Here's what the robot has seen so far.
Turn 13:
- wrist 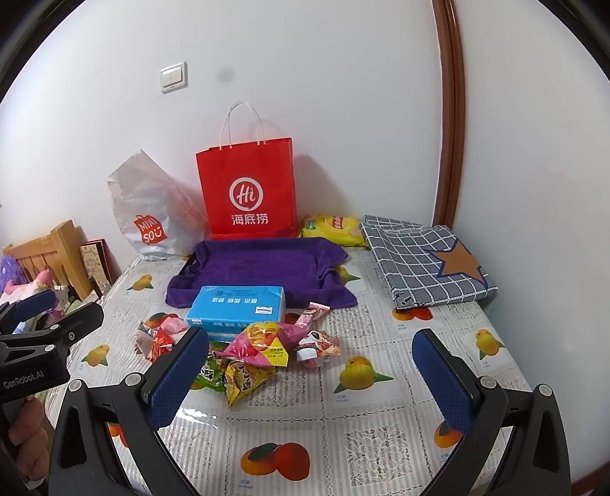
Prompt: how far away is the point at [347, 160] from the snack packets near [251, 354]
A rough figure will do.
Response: 0.55 metres

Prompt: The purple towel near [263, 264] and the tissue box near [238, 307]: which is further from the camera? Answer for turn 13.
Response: the purple towel

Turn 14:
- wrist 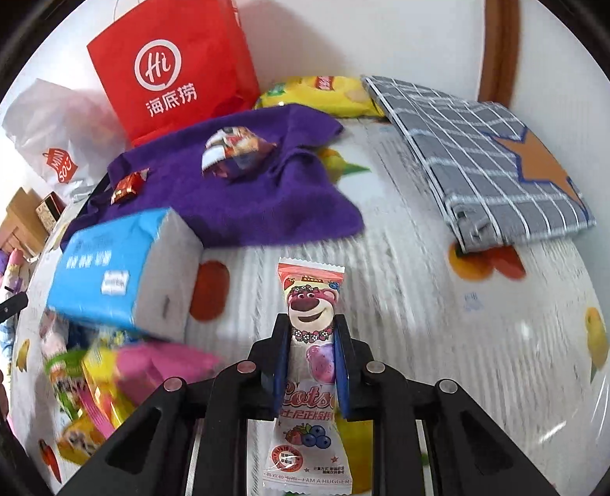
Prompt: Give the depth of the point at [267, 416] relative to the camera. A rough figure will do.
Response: 0.06 metres

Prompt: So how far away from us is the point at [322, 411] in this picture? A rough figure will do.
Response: 0.09 metres

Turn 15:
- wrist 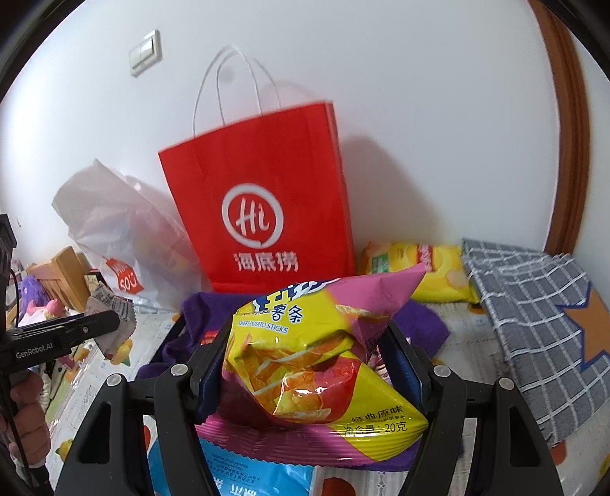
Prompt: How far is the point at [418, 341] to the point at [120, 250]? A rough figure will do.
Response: 0.44 metres

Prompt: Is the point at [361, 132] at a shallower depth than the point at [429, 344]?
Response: nope

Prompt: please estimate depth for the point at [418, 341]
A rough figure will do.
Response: 0.23 metres

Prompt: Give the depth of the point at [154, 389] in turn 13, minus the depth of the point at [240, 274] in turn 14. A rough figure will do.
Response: -0.12 metres

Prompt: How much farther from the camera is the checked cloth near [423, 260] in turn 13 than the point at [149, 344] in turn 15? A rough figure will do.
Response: 0.20 metres

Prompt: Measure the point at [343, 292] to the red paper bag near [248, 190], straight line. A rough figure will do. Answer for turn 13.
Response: 0.32 metres

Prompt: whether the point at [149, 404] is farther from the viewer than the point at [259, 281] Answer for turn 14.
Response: nope

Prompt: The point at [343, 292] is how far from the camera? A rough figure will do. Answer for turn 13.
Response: 0.45 metres

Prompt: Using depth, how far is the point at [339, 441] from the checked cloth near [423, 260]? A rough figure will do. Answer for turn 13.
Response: 0.44 metres

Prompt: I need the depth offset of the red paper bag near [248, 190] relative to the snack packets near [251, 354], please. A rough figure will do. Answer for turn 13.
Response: 0.26 metres

